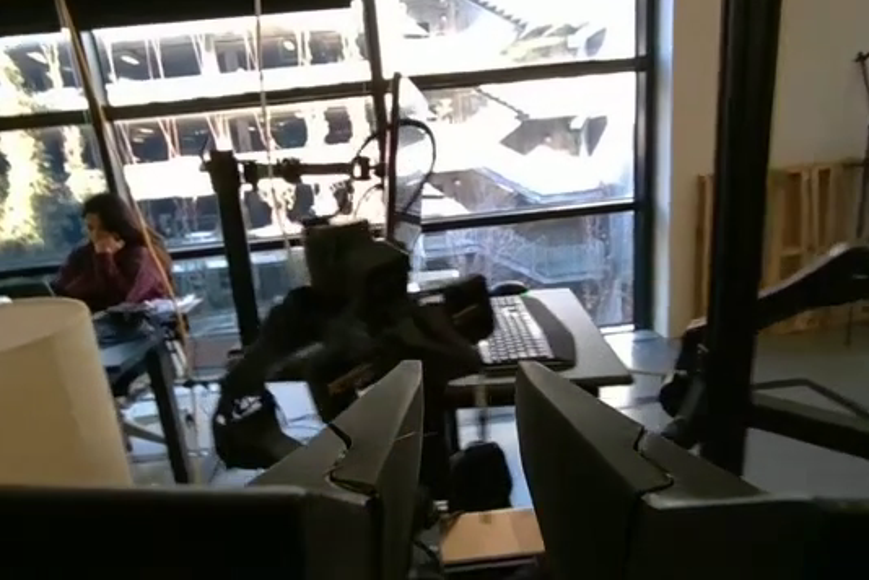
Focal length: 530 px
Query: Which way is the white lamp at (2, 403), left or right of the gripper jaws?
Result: left
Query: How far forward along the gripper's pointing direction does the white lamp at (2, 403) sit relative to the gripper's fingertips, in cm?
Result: 21 cm
